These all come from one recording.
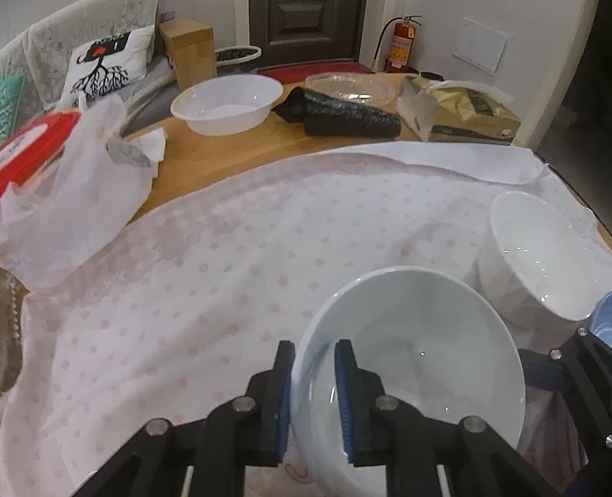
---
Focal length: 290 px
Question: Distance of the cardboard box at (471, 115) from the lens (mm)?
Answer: 287

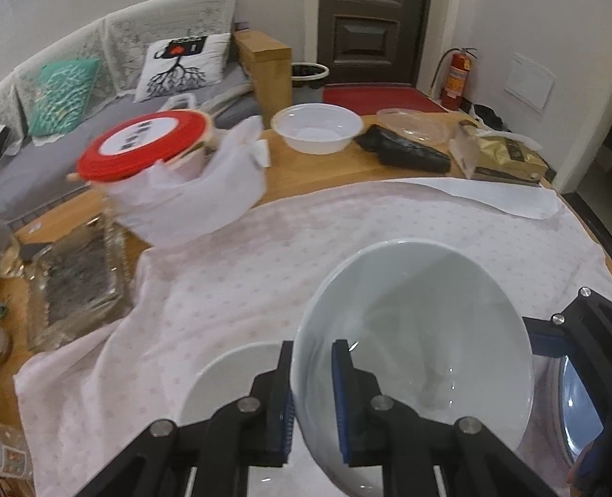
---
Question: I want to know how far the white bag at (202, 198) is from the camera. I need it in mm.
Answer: 264

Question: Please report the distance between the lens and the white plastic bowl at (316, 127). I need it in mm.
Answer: 474

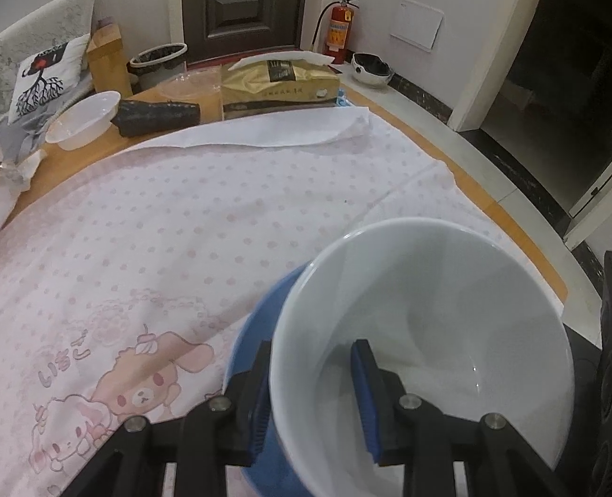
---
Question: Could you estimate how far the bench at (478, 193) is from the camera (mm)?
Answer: 335

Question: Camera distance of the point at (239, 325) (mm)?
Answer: 206

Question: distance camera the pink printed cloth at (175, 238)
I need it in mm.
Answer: 245

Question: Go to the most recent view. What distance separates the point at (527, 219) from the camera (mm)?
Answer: 1047

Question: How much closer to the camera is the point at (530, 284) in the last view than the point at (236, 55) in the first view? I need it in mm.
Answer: 1021

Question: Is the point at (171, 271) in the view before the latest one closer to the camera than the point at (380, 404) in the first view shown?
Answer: Nope

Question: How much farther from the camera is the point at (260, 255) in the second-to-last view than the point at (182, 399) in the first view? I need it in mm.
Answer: 156

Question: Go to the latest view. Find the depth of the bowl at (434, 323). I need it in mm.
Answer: 140

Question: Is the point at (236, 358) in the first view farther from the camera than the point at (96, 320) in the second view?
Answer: Nope

